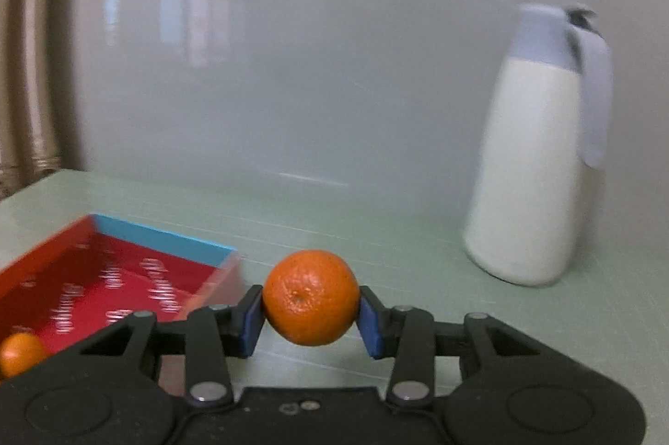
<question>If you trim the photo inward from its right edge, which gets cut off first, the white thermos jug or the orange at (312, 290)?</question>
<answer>The white thermos jug.</answer>
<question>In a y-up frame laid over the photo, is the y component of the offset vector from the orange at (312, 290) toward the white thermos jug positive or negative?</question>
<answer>Positive.</answer>
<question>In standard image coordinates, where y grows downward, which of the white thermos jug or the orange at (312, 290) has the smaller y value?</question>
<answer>The white thermos jug.</answer>
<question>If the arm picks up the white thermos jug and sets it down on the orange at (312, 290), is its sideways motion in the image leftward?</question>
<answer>Yes.</answer>
